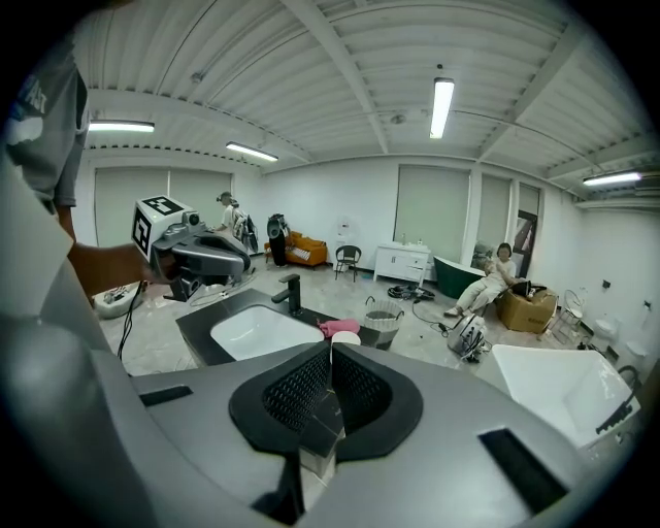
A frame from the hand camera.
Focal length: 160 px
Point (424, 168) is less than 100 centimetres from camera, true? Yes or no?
no
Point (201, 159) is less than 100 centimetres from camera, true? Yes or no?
no
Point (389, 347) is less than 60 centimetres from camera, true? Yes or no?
no
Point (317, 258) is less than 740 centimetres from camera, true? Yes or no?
yes
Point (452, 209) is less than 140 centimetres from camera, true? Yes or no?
no
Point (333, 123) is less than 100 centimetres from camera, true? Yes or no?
no
